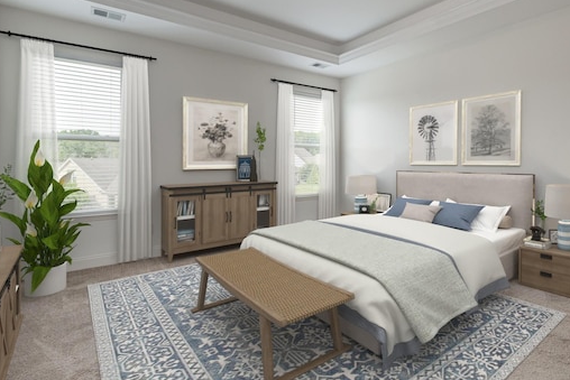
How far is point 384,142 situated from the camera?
5.19 m

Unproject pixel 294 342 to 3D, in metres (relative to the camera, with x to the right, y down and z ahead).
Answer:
(0.07, 1.04, 2.37)

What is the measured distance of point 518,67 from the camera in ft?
11.6

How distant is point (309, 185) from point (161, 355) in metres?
3.90

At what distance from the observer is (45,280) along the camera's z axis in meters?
3.29

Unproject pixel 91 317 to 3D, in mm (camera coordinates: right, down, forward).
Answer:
(-1524, 1006, 2825)

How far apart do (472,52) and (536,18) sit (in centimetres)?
72

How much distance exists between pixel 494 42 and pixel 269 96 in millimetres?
3094

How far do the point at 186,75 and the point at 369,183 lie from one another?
3014mm

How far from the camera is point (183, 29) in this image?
3850 millimetres

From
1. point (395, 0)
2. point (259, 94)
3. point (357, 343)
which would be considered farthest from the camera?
point (259, 94)

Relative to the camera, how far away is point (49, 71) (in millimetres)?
3657

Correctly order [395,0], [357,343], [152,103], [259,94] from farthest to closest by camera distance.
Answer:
[259,94] > [152,103] > [395,0] > [357,343]

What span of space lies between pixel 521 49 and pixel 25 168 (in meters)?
5.45

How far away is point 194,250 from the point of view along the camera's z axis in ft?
14.3

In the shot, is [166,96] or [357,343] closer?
[357,343]

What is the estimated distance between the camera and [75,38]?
12.4 feet

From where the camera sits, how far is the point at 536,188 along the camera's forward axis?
3.50 meters

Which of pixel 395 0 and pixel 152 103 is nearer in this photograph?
pixel 395 0

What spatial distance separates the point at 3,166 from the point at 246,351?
317 cm

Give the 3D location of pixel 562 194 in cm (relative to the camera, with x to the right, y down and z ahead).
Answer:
(254, 4, 292)

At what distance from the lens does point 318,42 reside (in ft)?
15.8
